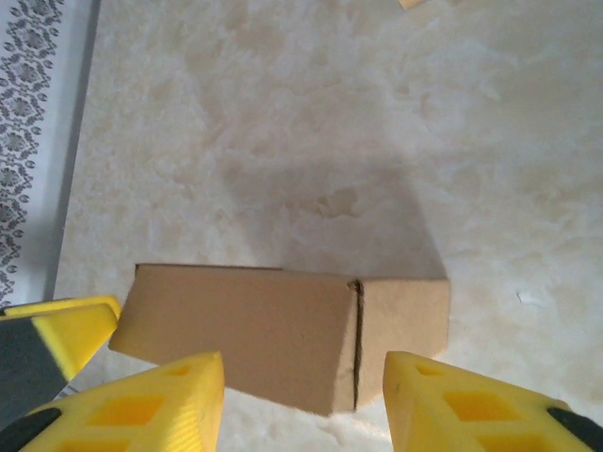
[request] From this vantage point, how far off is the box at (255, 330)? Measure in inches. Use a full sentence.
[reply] The box at (255, 330) has a depth from the camera of 6.5 inches.
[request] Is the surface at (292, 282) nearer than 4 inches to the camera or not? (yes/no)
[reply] no
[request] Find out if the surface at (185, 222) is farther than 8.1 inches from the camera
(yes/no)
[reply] yes
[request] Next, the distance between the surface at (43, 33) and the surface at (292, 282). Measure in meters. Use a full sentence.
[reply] The distance of the surface at (43, 33) from the surface at (292, 282) is about 0.741 meters.
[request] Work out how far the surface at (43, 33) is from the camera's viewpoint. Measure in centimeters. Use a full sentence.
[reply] From the lens, the surface at (43, 33) is about 63.4 centimeters away.
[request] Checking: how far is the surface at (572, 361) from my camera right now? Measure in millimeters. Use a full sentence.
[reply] From the lens, the surface at (572, 361) is about 224 millimeters away.
